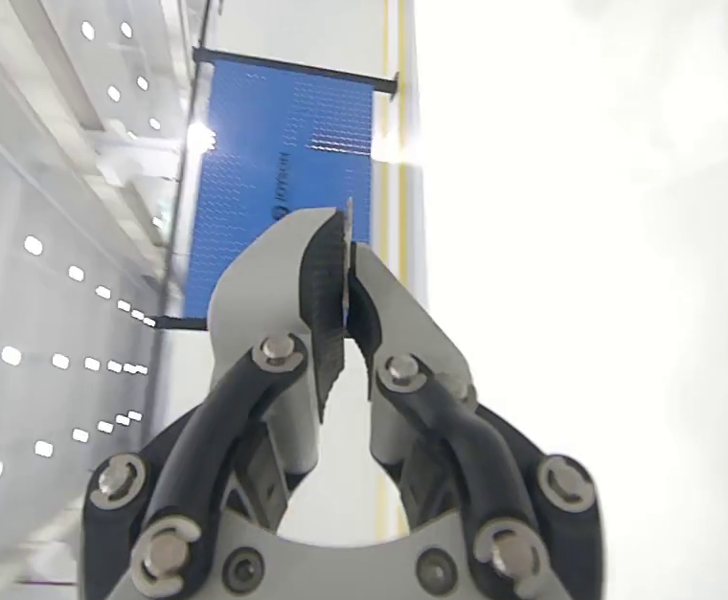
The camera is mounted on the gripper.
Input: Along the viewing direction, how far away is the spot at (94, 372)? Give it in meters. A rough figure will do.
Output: 6.0 metres
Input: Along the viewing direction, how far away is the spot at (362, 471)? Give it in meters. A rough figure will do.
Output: 2.2 metres
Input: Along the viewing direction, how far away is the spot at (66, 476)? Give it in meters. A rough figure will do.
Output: 5.5 metres
